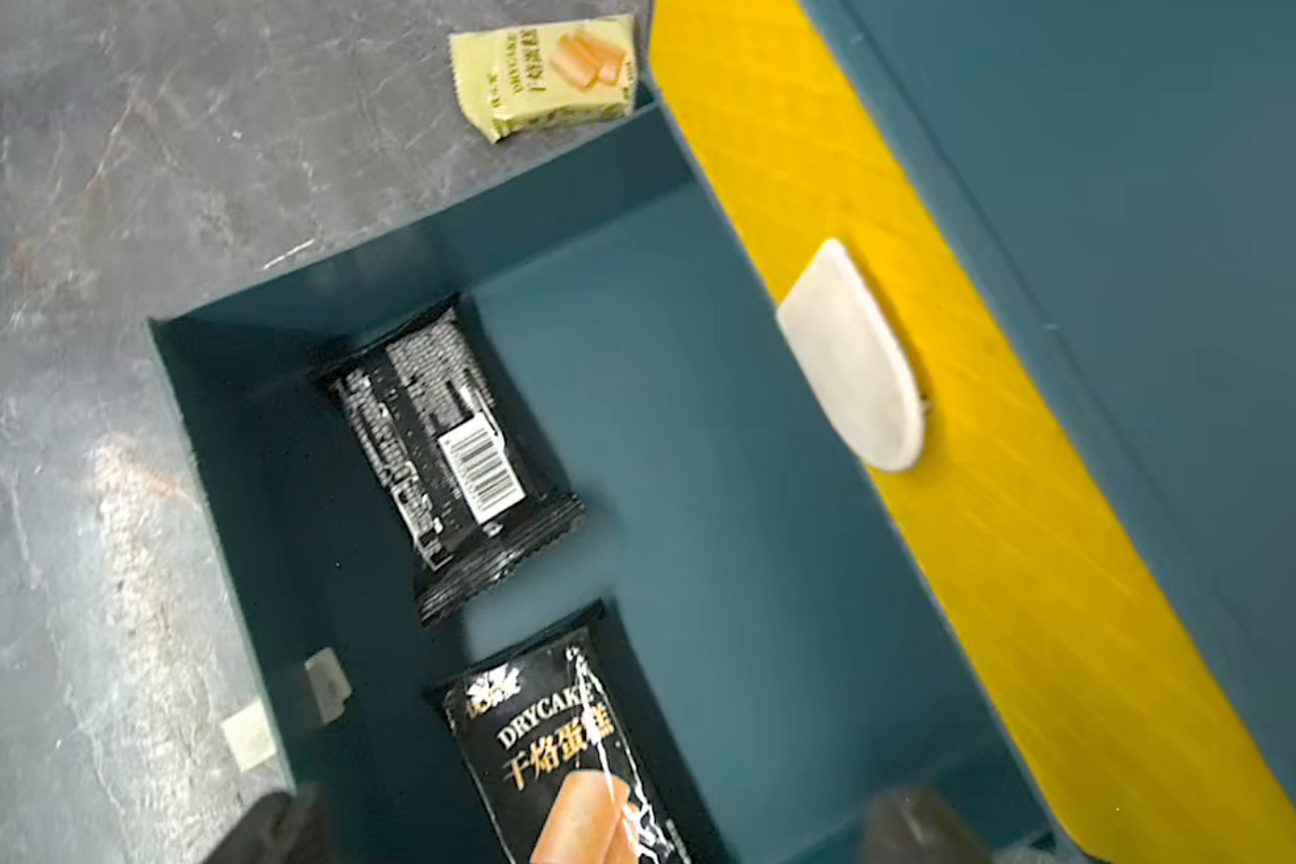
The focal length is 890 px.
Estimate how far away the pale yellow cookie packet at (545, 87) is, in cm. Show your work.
Real size ≈ 4.4 cm
Opposite edges: (539, 25), (550, 126)
Apparent size = sqrt((550 - 539)^2 + (126 - 25)^2) = 102 px
Distance = focal length * real size / apparent size = 890 * 4.4 / 102 = 38.4 cm
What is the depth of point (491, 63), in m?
0.381
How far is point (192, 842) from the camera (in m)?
0.302
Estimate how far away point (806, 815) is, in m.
0.248
